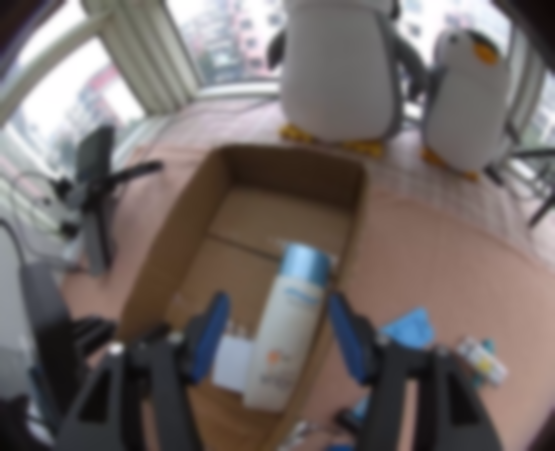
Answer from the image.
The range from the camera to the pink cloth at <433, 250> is nineteen centimetres.
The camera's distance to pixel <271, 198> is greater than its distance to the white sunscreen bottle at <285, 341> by nine centimetres.
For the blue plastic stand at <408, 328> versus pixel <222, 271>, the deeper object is pixel <222, 271>.
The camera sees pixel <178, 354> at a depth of seven centimetres.
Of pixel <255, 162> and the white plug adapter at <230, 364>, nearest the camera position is the white plug adapter at <230, 364>.
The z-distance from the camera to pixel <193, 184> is twenty-one centimetres.
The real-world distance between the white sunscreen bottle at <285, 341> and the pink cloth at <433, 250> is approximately eighteen centimetres.
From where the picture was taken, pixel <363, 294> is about nineteen centimetres away.
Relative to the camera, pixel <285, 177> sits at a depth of twenty-three centimetres.
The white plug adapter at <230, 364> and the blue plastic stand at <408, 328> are sixteen centimetres apart.
